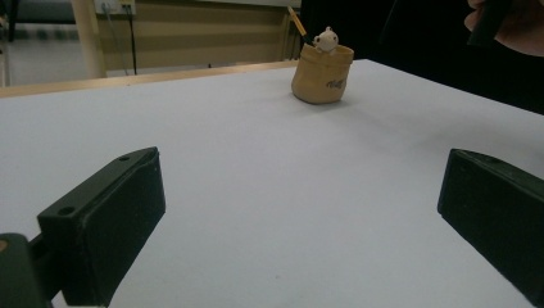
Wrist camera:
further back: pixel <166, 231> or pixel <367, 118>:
pixel <367, 118>
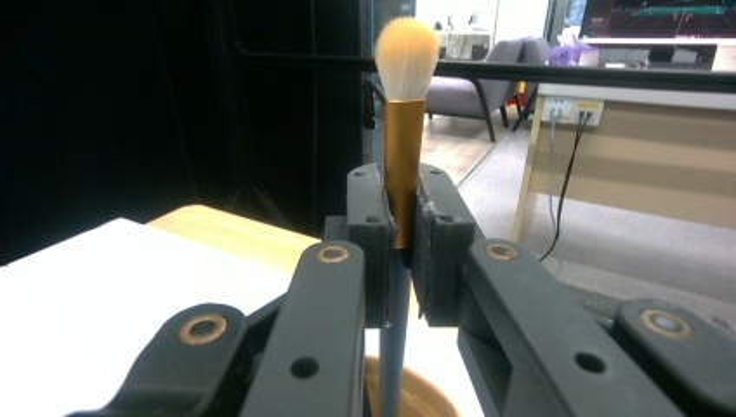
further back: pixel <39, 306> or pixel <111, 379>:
pixel <39, 306>
